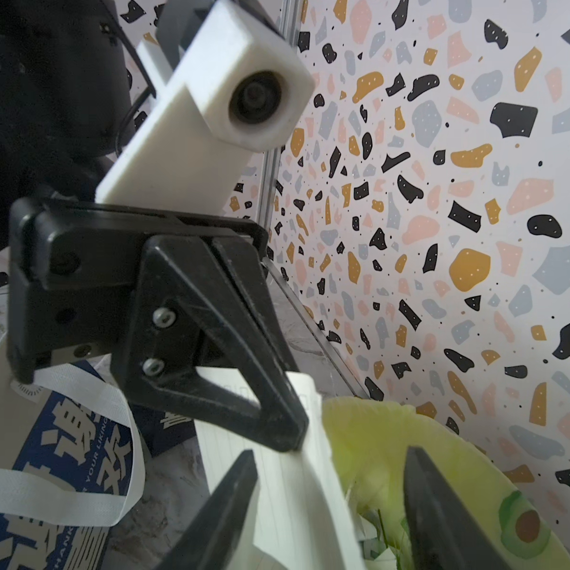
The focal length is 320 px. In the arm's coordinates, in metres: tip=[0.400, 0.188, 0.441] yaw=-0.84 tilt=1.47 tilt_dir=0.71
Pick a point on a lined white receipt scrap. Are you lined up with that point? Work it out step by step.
Lined white receipt scrap: at (303, 525)
Spot straight below the gripper: (335, 465)
Gap right in the image ≈ -0.005 m
Gap up in the image ≈ -0.007 m
Image right, in the arm's axes = (cos(yaw), sin(yaw)) = (cos(-0.84), sin(-0.84)) = (0.667, -0.745)
Image up, in the arm's axes = (-sin(yaw), cos(yaw)) = (0.745, 0.667)
Move = gap right × image right + gap up × image up = -0.005 × (0.667, -0.745) + (-0.007) × (0.745, 0.667) = (-0.009, -0.001) m
New position = tip + move = (0.400, 0.188) + (-0.009, -0.001) = (0.391, 0.187) m
Length of the move = √((-0.009)² + (-0.001)²) = 0.009 m
Lined up (within 0.02 m)? 0.009 < 0.02, so yes
